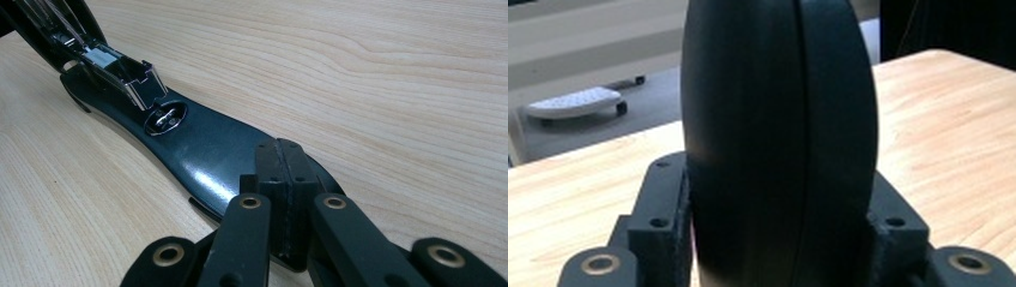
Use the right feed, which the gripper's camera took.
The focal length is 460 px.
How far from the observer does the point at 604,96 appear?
1966 millimetres

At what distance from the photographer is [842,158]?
0.074m

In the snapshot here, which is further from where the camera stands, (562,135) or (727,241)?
(562,135)

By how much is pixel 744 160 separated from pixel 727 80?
1.3 cm

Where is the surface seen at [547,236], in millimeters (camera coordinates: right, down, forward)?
(-197, 86, 401)

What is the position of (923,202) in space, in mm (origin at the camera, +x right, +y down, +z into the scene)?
(141, 53, 426)

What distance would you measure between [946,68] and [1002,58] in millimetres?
934

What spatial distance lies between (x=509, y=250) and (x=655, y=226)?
0.382m

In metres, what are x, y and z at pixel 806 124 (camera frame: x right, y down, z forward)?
(0.006, -0.003, 0.071)

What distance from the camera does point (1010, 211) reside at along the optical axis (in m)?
0.410

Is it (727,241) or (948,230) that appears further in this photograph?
(948,230)

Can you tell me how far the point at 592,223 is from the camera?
41.5 cm

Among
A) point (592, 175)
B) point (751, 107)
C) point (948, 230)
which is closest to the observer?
point (751, 107)

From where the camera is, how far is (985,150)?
0.498 metres

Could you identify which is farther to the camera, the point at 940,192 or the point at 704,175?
the point at 940,192

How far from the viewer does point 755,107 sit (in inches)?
2.76

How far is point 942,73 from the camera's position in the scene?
68.0 centimetres

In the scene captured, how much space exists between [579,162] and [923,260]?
19.50 inches

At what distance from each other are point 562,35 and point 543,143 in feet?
1.939

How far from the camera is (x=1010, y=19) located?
4.720ft

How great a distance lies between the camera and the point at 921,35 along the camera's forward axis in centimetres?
151.7

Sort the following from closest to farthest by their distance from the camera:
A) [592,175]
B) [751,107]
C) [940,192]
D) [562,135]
[751,107]
[940,192]
[592,175]
[562,135]
